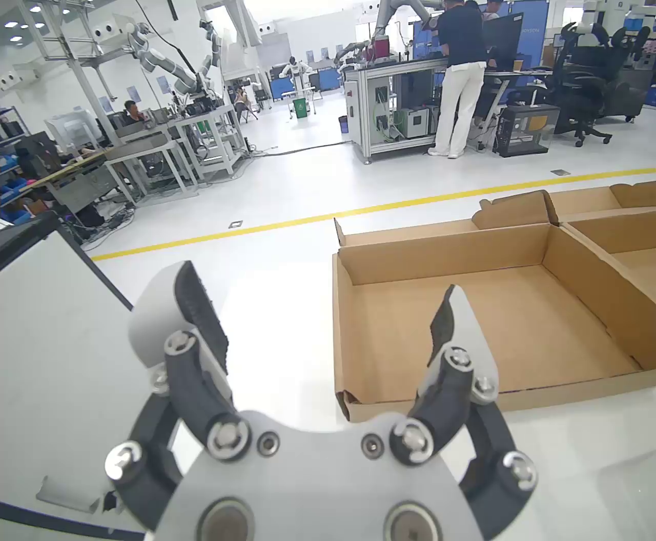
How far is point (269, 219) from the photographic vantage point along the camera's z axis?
7.457 feet

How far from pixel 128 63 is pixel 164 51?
0.99m

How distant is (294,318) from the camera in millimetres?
377

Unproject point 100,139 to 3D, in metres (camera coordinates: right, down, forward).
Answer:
(-3.035, -1.853, 3.156)

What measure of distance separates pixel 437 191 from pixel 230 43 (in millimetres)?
4930

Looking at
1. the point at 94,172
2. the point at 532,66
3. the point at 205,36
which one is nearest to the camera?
the point at 532,66

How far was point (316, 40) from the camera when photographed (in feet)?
15.10

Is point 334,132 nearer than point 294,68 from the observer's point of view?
Yes

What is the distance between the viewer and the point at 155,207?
122.19 inches

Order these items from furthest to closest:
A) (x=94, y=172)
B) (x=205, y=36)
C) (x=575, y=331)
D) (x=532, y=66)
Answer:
(x=205, y=36) → (x=94, y=172) → (x=532, y=66) → (x=575, y=331)

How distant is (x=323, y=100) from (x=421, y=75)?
382.6cm

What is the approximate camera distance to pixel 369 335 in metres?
0.32

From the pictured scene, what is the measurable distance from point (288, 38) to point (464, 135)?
453.8cm

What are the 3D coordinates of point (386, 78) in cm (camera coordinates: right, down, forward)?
(70.7, -207.2, 250.7)

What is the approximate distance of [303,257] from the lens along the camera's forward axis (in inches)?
68.54

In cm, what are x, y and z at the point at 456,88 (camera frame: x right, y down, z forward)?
(129.5, -175.8, 221.4)

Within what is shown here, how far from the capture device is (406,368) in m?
0.28

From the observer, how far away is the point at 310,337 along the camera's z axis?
1.140 feet

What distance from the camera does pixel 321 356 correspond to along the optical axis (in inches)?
12.62

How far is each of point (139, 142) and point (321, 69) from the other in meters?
4.36

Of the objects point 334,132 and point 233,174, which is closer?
point 233,174

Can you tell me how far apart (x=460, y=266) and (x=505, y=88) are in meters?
3.21

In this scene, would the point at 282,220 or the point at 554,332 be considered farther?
the point at 282,220
